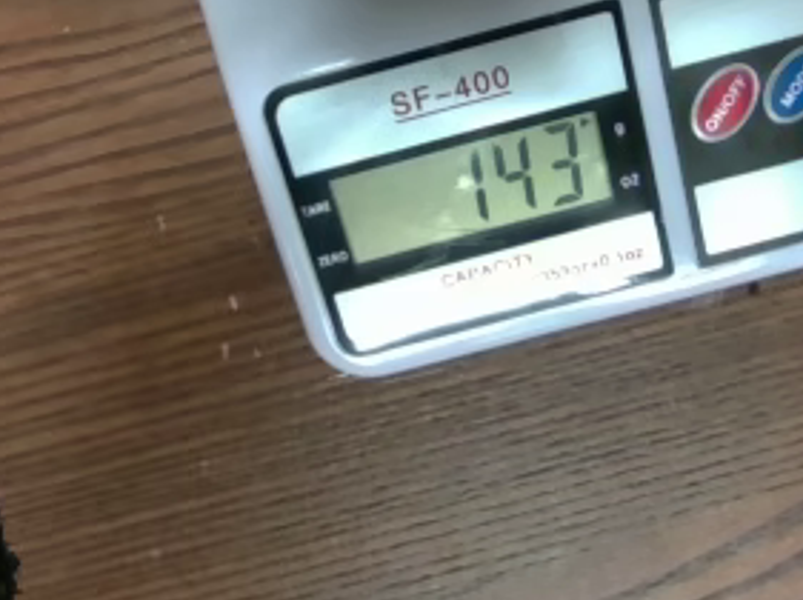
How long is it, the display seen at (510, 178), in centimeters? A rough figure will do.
5 centimeters
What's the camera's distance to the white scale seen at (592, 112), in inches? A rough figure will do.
7 inches
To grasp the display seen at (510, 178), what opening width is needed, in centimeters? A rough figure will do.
2 centimeters
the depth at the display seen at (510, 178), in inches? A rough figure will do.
7 inches
